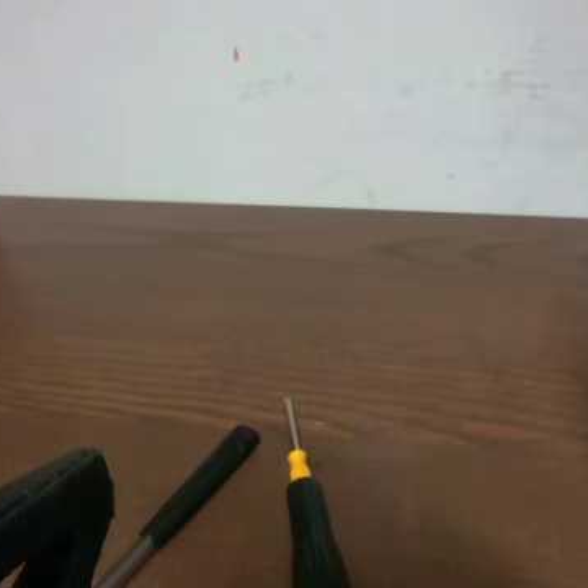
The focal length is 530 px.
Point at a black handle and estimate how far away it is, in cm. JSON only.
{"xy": [239, 443], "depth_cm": 30.7}
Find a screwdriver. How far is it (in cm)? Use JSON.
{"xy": [322, 546], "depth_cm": 24.9}
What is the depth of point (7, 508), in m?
0.070
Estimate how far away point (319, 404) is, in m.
0.347
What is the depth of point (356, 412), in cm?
34.0
